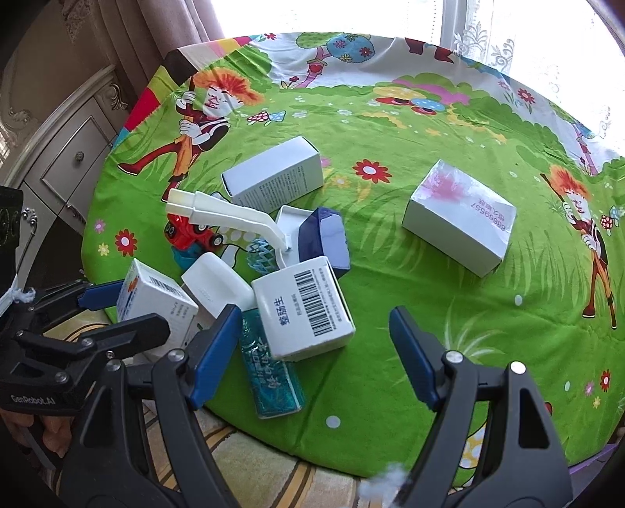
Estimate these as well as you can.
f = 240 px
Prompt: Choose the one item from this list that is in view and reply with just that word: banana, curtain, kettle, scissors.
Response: Curtain

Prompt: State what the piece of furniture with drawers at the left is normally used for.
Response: Storing belongings

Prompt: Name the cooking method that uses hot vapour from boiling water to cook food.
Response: Steaming

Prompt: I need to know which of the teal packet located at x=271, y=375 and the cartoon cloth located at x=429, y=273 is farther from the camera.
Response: cartoon cloth

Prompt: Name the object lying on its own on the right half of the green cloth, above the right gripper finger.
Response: White box with pink design

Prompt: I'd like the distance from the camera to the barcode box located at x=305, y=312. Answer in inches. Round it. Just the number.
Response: 4

